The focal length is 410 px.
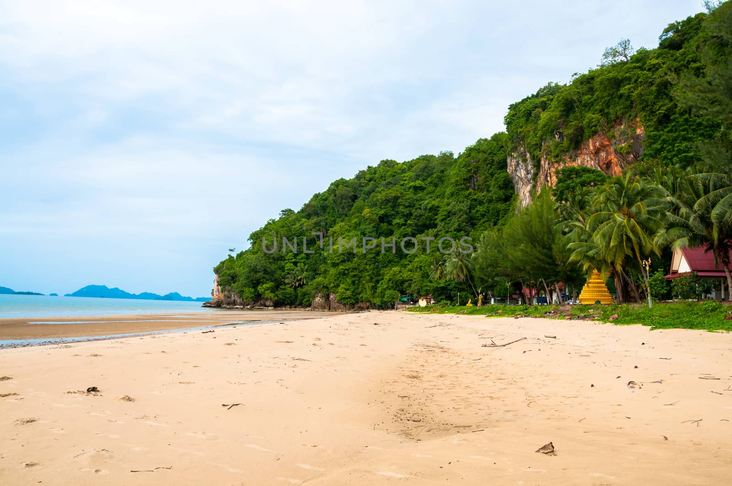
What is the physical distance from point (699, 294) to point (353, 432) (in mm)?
30233

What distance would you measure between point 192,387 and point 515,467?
435cm

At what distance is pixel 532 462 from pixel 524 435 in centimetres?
81

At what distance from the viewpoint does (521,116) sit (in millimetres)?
73562

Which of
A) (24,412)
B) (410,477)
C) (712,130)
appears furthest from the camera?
(712,130)

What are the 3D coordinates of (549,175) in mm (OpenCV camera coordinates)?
(26199, -9592, 58719)

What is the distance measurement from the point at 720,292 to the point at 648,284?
13.0m

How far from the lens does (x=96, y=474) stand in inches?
115

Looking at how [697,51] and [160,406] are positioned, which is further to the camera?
[697,51]

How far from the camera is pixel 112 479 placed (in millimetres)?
2852

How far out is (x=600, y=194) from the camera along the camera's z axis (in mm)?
29250

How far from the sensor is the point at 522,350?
33.3 ft

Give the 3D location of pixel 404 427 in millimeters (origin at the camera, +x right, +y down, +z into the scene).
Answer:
(408, 1970, 4398)

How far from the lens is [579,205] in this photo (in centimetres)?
3828

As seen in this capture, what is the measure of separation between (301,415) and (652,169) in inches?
1683

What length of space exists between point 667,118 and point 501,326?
37981 millimetres

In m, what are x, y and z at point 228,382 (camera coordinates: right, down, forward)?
(-2.00, 2.03, 5.98)

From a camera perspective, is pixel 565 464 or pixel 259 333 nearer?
pixel 565 464

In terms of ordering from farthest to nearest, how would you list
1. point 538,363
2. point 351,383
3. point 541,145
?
point 541,145 > point 538,363 > point 351,383

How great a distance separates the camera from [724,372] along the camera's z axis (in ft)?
19.8

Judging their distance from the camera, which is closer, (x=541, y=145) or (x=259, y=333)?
(x=259, y=333)

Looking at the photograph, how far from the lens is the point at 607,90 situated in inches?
1967

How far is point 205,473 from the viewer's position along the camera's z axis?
9.86 ft
